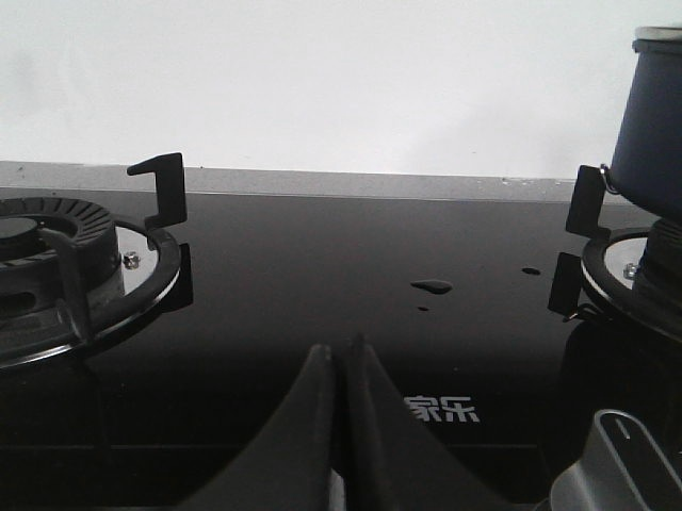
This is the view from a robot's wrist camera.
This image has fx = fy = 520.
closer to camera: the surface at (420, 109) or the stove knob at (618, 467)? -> The stove knob at (618, 467)
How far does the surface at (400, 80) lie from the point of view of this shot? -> 52.4 cm
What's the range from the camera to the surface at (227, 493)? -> 6.0 cm
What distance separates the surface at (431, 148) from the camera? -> 55.3 cm
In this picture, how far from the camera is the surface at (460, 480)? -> 6.2 cm
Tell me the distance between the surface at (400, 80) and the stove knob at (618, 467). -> 41.0 cm
